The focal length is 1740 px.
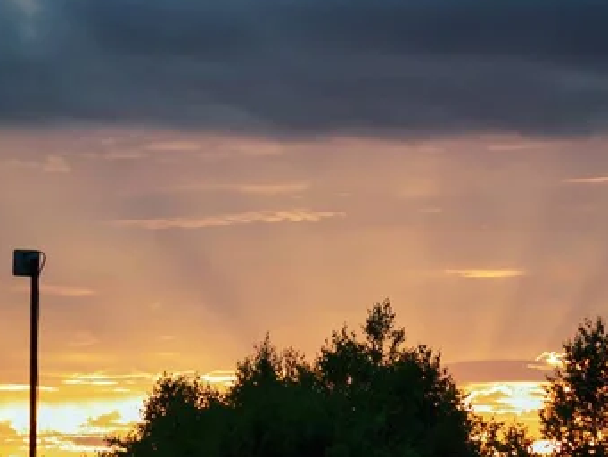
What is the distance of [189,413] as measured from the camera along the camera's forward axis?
62.5 meters

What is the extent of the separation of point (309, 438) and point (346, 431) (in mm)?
1513

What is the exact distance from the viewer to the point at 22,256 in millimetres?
47022

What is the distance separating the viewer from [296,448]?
163ft

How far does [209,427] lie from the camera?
5254cm

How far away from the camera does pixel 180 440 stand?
5614cm

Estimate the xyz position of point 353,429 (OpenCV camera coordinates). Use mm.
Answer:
(1479, 5936, 51759)

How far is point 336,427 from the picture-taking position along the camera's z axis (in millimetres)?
50387

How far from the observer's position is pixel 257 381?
70.5 metres

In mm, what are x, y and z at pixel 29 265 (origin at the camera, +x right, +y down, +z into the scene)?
(-7413, 985, 47244)

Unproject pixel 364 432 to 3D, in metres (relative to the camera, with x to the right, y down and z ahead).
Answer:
(1.83, 6.17, 52.88)

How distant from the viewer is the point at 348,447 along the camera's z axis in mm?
49830

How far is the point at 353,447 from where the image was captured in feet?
165
